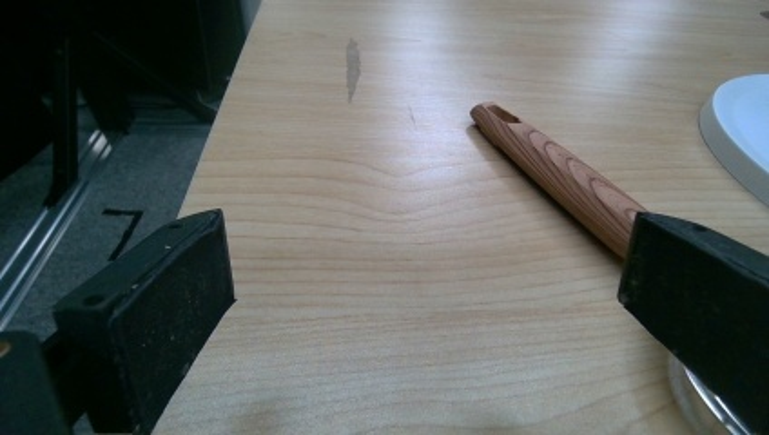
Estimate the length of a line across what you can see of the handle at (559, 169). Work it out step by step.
Real size ≈ 1.8 cm
Edges: (545, 187), (571, 154)
Size in pixels = √((571 - 545)² + (187 - 154)²) = 42 px
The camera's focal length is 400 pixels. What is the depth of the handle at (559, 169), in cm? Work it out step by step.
Distance = focal length × real size / size in pixels = 400 × 1.8 / 42 = 17.1 cm
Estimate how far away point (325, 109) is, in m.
0.220
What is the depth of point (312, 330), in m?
0.127
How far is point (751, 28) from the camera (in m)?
0.388
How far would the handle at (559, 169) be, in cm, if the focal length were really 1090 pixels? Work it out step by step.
Distance = focal length × real size / size in pixels = 1090 × 1.8 / 42 = 46.7 cm
